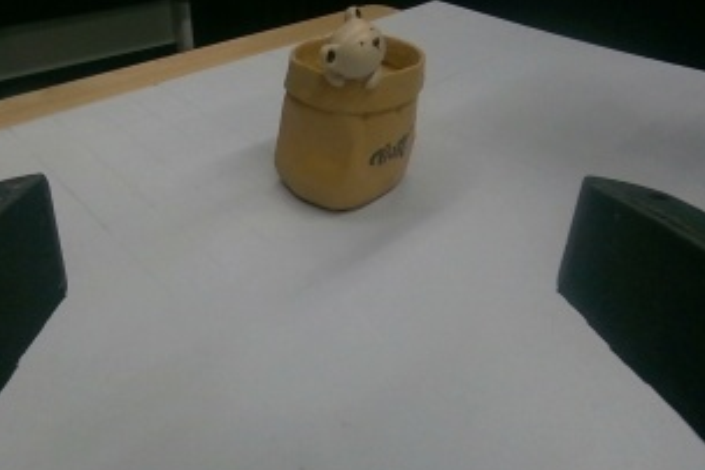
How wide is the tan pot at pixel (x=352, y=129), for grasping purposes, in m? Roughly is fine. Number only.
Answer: 0.07
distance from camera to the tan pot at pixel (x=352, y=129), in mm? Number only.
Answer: 258
